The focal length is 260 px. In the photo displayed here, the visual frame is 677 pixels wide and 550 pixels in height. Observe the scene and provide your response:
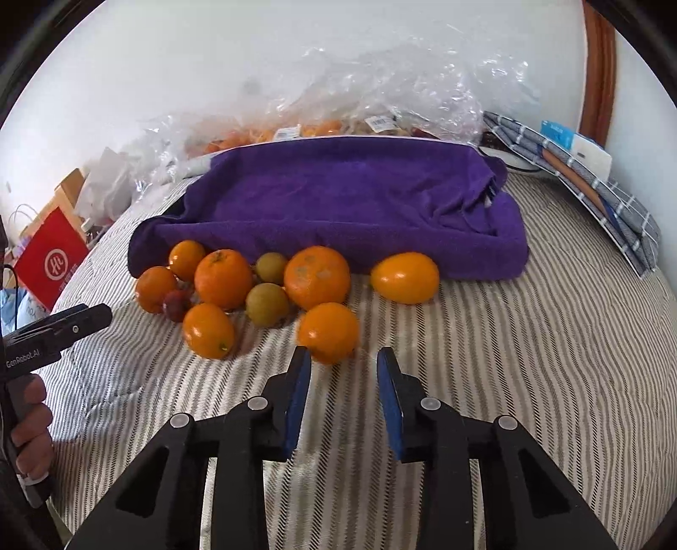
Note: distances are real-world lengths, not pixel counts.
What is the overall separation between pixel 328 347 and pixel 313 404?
32mm

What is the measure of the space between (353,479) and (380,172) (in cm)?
28.5

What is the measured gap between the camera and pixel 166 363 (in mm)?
144

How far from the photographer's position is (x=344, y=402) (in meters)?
0.125

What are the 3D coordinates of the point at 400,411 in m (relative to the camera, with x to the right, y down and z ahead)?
(0.018, 0.039, 0.075)

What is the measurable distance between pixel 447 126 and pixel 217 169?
1.043 feet

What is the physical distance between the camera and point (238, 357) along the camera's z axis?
0.146 meters

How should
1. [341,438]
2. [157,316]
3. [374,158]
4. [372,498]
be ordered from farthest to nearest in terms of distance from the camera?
1. [374,158]
2. [157,316]
3. [341,438]
4. [372,498]

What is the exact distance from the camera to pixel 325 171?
0.294 m

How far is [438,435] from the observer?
2.43 inches

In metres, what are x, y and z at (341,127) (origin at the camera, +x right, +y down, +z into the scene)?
(-0.002, -0.263, 0.370)

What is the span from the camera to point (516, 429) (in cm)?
5.9

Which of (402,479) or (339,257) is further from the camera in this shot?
(339,257)

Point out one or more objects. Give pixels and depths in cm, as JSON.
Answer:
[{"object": "purple towel", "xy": [339, 199], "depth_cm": 24.6}, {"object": "striped bed cover", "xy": [487, 360], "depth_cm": 13.0}, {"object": "oval yellow-orange fruit", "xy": [405, 277], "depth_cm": 14.6}, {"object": "small dark red fruit", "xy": [176, 304], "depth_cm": 15.8}]

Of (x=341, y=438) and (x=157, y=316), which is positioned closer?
(x=341, y=438)

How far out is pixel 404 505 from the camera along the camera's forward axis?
85 mm

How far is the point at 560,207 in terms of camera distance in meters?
0.237

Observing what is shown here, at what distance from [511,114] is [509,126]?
20 millimetres
